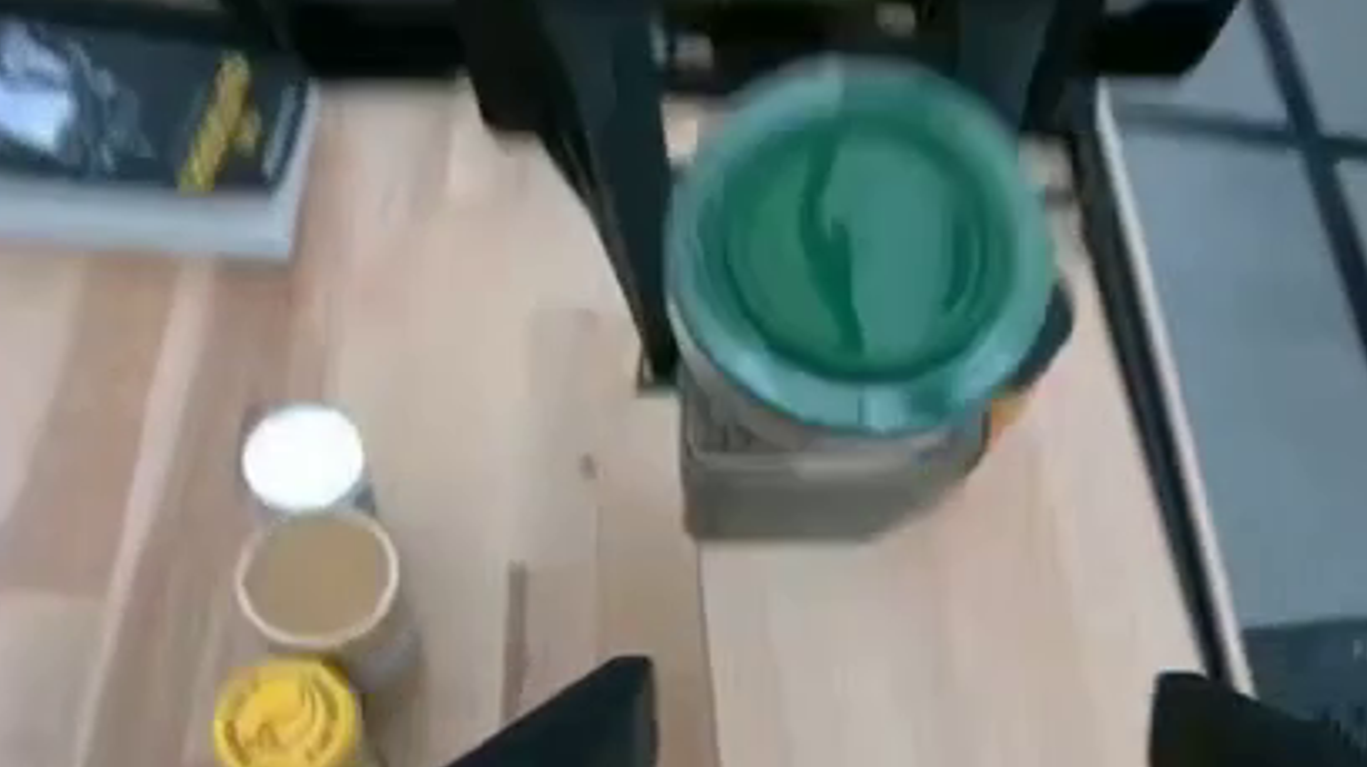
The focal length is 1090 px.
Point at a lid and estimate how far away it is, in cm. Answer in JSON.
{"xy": [859, 236], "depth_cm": 12.5}
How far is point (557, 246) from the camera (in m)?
0.63
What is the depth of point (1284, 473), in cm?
166.2
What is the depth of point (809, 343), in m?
0.12
